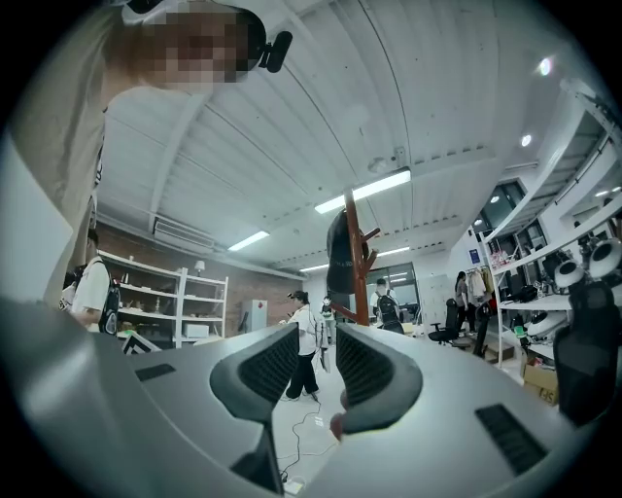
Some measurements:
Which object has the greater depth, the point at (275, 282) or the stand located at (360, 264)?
The point at (275, 282).

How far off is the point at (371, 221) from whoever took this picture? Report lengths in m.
2.80 meters.

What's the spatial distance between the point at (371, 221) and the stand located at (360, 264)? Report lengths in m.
2.71 meters.

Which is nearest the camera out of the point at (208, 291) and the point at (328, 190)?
The point at (328, 190).

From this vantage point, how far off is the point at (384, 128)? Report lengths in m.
1.13 meters.

